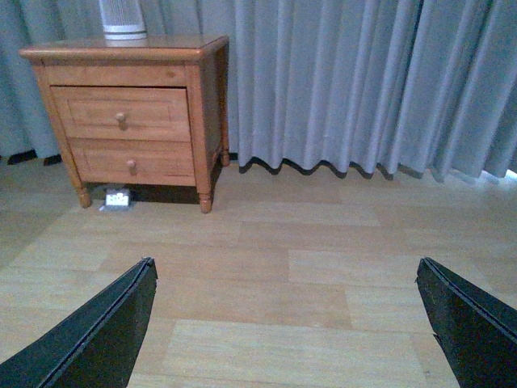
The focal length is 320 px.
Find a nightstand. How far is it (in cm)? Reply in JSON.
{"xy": [135, 107], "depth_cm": 86.0}
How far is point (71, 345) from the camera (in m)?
0.065
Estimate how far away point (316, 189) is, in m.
1.204
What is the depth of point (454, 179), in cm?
127.1
